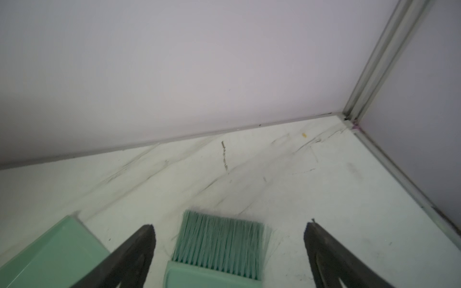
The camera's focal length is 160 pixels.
<question>If the green dustpan @ (54, 251) stays put, which way does the green brush @ (219, 244) go to reach it, right or left?</question>
<answer>Left.</answer>
<question>moving the gripper 170 mm forward: do the fingertips end up short of the green dustpan @ (54, 251)? Return a boolean.</question>
<answer>False</answer>
<question>In which vertical direction within the image would the gripper move toward the green dustpan @ (54, 251)?</question>
<answer>Down.</answer>
<question>Does the gripper undershoot the green brush @ (219, 244) with its fingertips when it advances 200 mm in its pointing direction? Return a boolean.</question>
<answer>False</answer>
